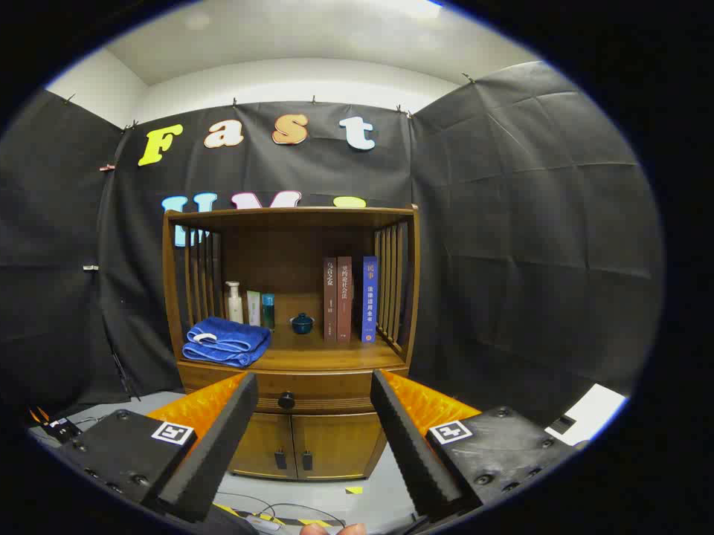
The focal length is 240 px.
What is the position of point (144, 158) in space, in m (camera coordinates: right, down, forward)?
(-1.241, -0.812, 0.904)

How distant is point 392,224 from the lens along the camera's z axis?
668 millimetres

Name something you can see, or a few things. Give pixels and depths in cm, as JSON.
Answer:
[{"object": "folded blue towel", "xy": [227, 342], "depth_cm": 47.7}, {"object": "white pump bottle", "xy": [234, 302], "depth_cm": 66.8}, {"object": "little dark lidded pot", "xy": [301, 323], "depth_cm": 69.7}, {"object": "countertop", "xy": [332, 355], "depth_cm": 56.2}, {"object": "drawer", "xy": [310, 394], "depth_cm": 46.6}]

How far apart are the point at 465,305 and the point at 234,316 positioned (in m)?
0.917

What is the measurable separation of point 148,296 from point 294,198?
39.88 inches

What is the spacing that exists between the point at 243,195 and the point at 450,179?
1062 millimetres

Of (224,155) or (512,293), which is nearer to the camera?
(512,293)

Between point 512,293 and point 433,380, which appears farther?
point 433,380

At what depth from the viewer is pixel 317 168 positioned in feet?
4.013

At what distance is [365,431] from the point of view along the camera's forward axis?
0.502 metres

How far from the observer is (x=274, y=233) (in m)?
0.788

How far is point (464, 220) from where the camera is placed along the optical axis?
102.6cm

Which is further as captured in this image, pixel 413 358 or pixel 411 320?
pixel 413 358

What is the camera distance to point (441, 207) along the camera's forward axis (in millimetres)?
1151

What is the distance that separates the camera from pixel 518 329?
29.19 inches

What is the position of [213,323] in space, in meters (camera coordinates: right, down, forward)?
(-0.364, 0.165, 0.530)

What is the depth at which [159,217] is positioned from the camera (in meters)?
0.960

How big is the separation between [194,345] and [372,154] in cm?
138.0
